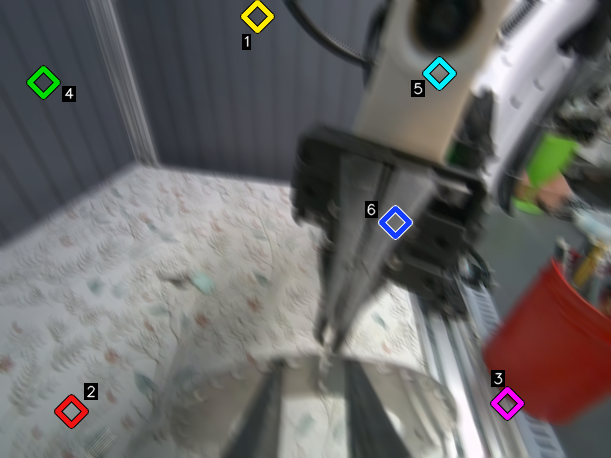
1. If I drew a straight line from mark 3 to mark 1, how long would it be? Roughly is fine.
~77 centimetres
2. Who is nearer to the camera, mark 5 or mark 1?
mark 5
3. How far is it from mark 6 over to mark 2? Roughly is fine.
~38 centimetres
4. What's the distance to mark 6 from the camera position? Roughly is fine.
~11 centimetres
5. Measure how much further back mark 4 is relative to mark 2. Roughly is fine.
~24 centimetres
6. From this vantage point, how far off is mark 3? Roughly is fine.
~30 centimetres
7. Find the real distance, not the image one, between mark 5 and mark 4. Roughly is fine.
~74 centimetres
